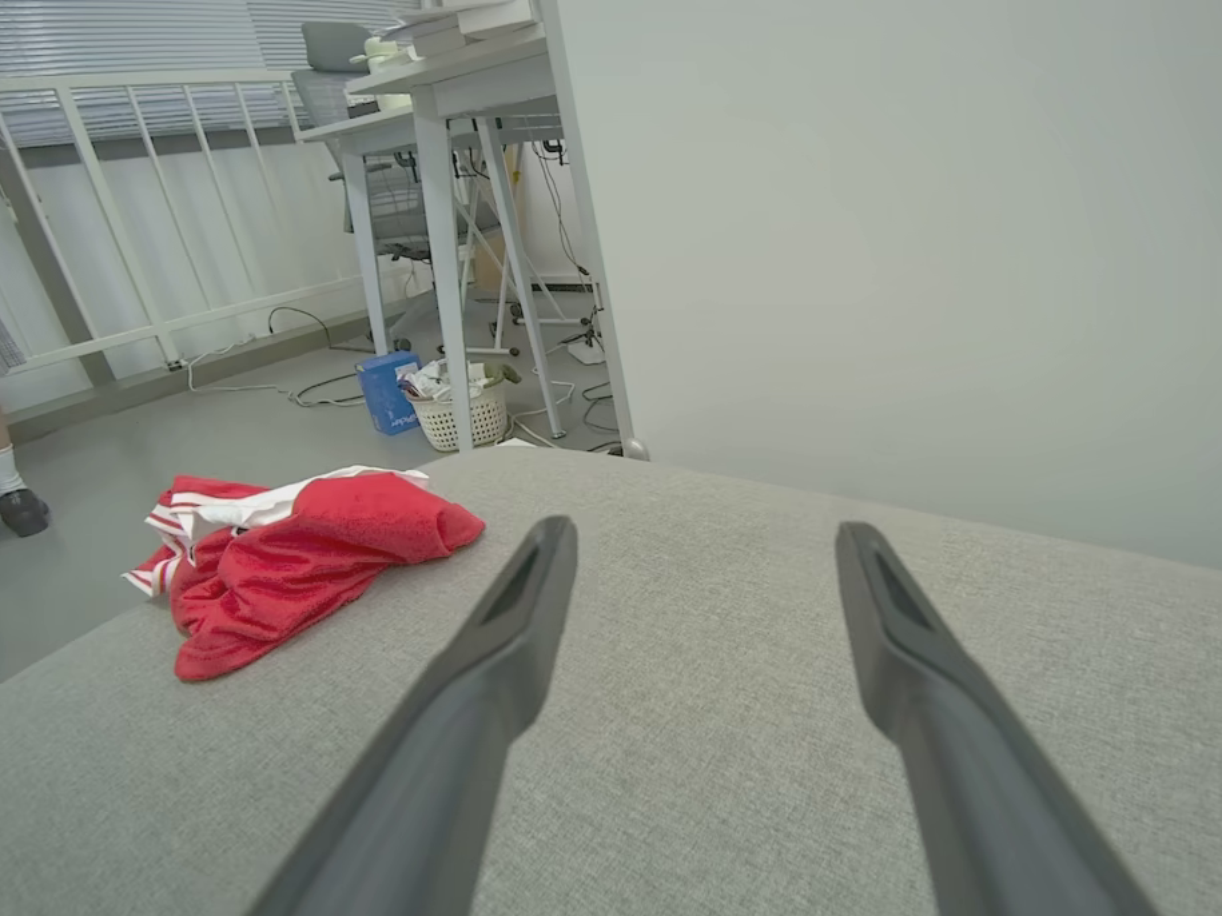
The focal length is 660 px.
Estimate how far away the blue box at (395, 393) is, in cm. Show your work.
Real size ≈ 20.3 cm
Endpoints: (385, 355), (405, 428)
Apparent size = sqrt((405 - 385)^2 + (428 - 355)^2) = 76 px
Depth = focal length * real size / apparent size = 660 * 20.3 / 76 = 176.3 cm
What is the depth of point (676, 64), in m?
0.62
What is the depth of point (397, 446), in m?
1.70
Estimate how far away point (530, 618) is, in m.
0.09
